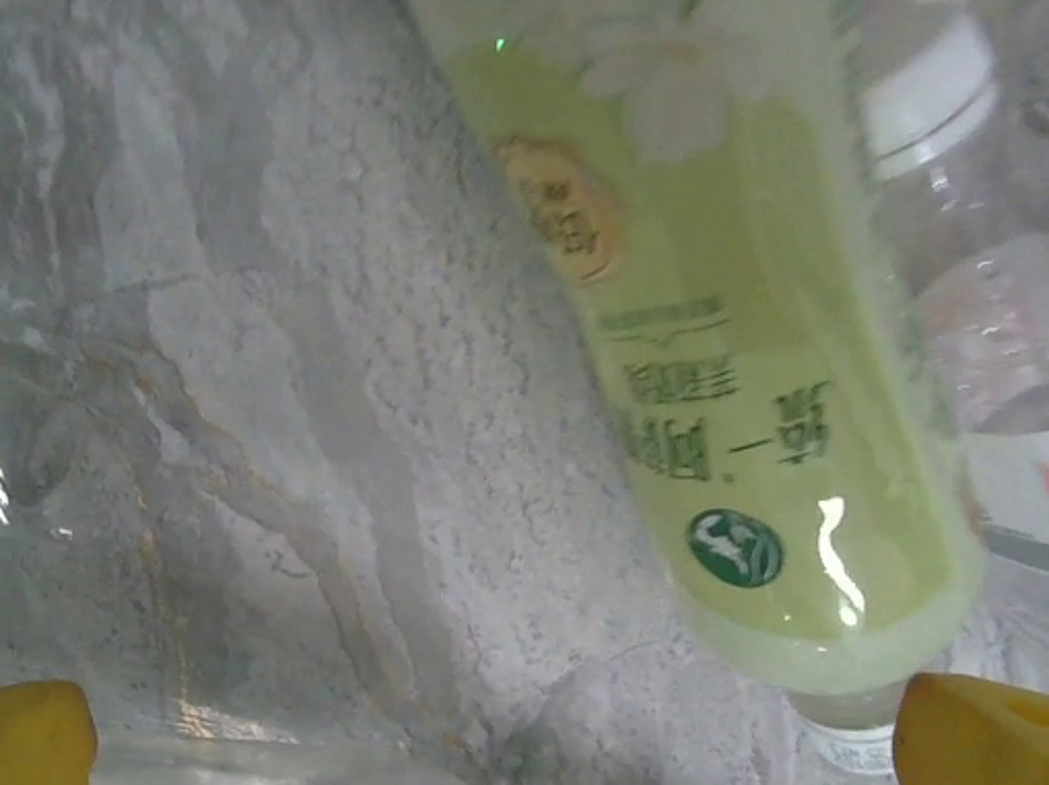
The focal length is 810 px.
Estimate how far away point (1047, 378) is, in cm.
15.6
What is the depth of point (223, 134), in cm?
14.4
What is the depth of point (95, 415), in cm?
14.8
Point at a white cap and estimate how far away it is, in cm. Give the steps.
Location: (932, 93)
Endpoints: (917, 6), (941, 153)
Size in pixels = √((941 − 917)² + (153 − 6)²) = 149 px
Real size ≈ 2.6 cm
Depth = focal length × real size / size in pixels = 810 × 2.6 / 149 = 14.1 cm
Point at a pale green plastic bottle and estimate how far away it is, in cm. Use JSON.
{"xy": [813, 454], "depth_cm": 13.2}
